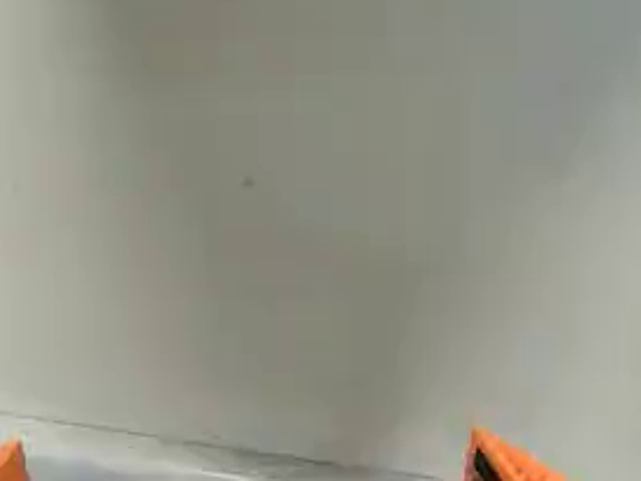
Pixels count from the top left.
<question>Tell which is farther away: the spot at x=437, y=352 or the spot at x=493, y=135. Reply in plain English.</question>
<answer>The spot at x=437, y=352.</answer>
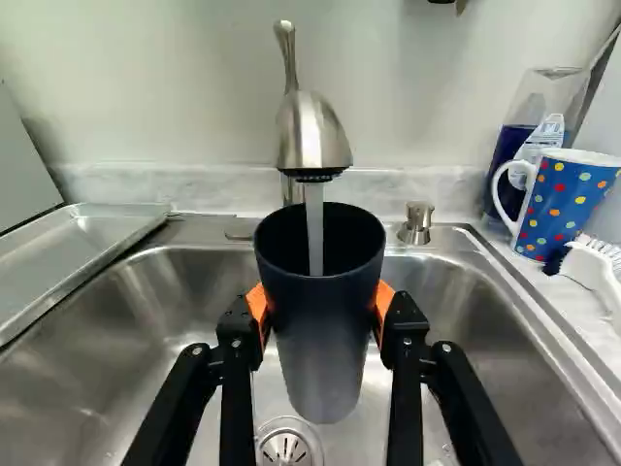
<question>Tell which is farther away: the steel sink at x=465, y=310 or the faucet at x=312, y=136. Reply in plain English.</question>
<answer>The steel sink.</answer>
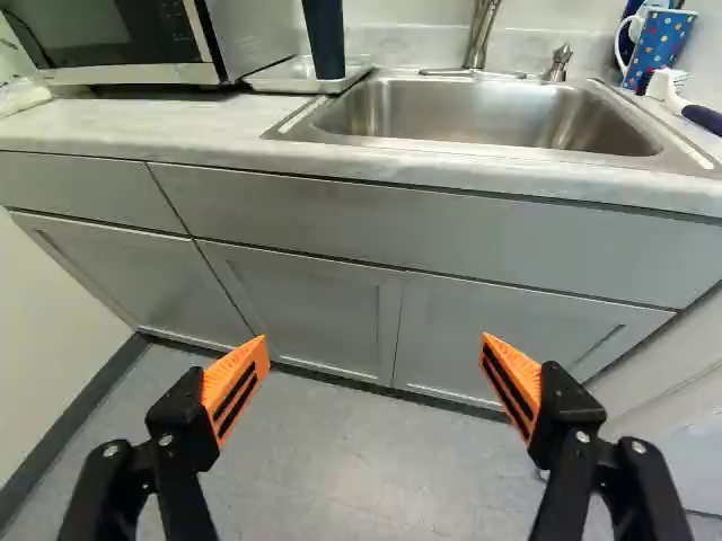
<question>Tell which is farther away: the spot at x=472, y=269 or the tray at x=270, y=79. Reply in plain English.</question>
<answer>The tray at x=270, y=79.</answer>
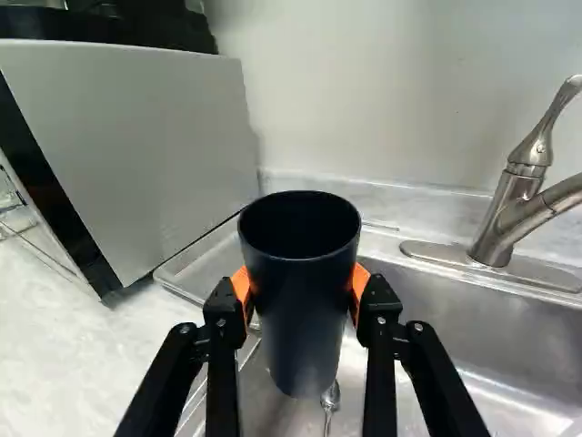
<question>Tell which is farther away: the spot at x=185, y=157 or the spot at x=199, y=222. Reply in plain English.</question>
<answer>The spot at x=199, y=222.</answer>
